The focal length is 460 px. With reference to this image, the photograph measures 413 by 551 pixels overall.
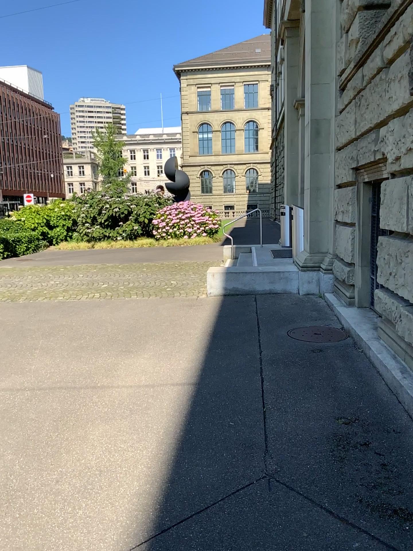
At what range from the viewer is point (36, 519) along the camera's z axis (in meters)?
2.26

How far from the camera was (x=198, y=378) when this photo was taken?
4000 mm

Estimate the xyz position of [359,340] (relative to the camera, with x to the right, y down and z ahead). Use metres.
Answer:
(1.51, 0.69, 4.50)

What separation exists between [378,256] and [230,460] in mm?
2529

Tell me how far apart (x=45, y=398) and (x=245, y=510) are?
2071 mm

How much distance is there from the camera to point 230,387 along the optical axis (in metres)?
3.77

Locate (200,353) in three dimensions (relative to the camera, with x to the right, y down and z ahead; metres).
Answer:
(-0.06, 0.85, 4.68)

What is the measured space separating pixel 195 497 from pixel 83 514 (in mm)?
566

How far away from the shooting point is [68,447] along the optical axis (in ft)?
9.51

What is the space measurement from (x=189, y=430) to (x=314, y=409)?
0.92m

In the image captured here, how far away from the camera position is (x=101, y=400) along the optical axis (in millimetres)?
3605

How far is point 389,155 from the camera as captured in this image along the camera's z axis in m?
4.00

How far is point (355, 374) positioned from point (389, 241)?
4.02ft

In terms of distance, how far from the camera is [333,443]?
283cm

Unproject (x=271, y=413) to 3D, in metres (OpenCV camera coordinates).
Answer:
(0.47, 1.02, 3.27)

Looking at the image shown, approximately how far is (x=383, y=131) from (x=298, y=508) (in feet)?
10.9

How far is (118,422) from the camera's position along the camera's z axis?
323cm

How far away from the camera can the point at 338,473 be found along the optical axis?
99.3 inches
